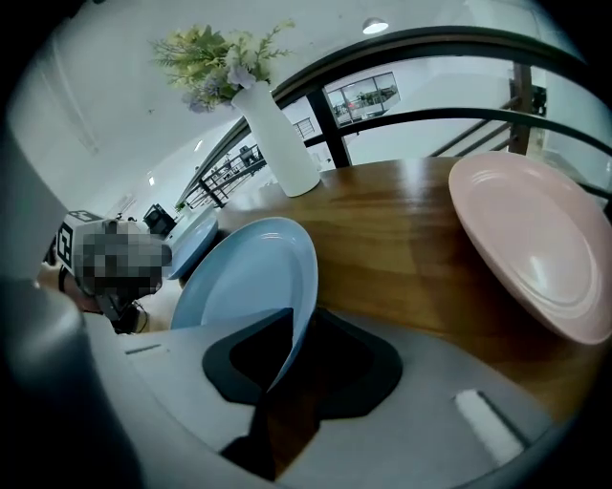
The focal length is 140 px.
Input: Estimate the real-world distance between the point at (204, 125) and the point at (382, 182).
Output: 5060 mm.
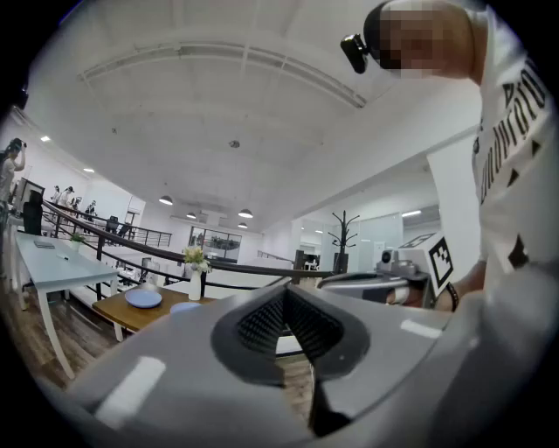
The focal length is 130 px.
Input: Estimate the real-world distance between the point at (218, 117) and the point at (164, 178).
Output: 4341 mm.
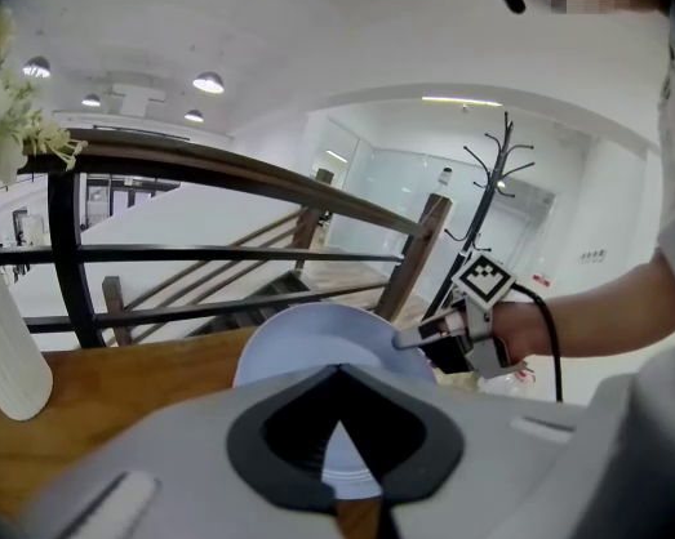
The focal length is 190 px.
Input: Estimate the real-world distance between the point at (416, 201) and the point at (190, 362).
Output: 3624 mm.
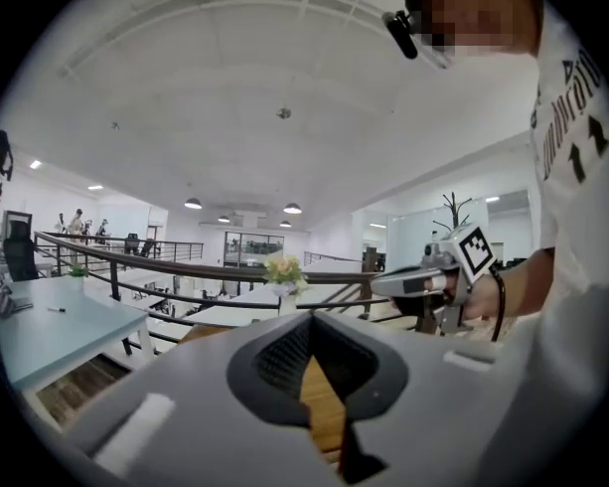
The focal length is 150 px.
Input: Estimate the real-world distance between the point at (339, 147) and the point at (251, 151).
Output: 2202 mm.
